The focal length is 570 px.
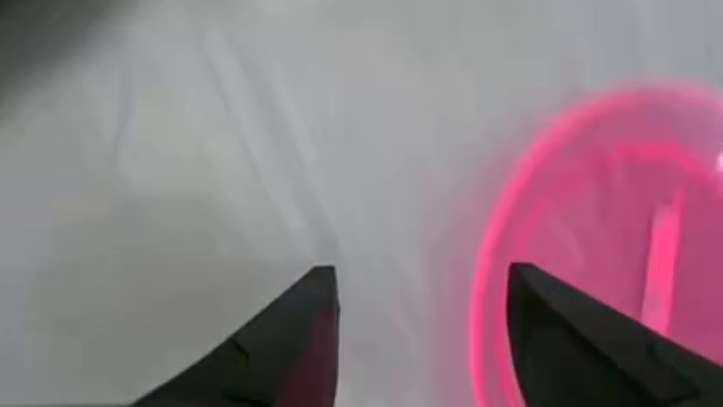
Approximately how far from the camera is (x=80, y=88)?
146mm

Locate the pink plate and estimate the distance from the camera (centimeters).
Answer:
(665, 295), 20.6 centimeters

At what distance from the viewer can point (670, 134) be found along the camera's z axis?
0.711 ft

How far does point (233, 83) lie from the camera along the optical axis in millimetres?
160

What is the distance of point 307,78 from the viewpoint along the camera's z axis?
16.8 cm

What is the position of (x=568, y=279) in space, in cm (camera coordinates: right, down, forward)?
(7.0, 2.6, 19.2)

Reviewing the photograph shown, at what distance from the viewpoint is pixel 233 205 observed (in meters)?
0.157

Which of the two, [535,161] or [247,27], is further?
[535,161]

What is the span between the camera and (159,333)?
0.147 meters

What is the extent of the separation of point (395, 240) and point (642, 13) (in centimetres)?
13.7

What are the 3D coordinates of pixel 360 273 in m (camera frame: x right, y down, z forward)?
(0.000, 0.021, 0.168)

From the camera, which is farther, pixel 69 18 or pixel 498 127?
pixel 498 127

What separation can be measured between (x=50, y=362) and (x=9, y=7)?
0.291ft

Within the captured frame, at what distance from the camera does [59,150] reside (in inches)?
5.61

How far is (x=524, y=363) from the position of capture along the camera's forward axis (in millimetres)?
94

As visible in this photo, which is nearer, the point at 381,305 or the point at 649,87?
the point at 381,305

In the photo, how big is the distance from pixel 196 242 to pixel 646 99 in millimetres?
171

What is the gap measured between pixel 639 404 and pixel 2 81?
0.496ft
